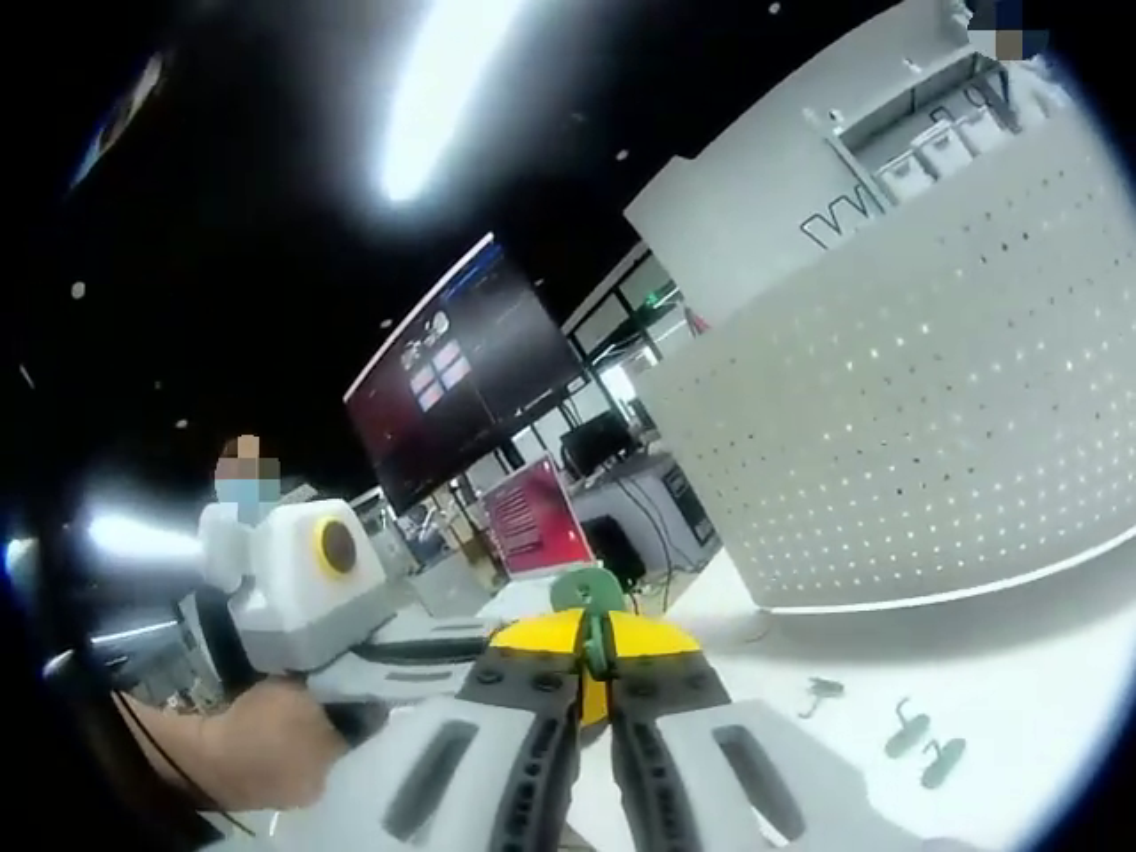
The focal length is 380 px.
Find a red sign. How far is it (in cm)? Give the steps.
Position in the image: (535, 528)
Edge pixels: (511, 475), (551, 566)
Size in pixels = sqrt((551 - 511)**2 + (566 - 475)**2) = 99 px
True size ~ 22.2 cm
Depth = focal length * true size / size in pixels = 380 * 22.2 / 99 = 85.2 cm
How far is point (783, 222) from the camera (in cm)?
209.3
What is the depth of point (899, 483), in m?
0.253
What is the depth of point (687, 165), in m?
2.332
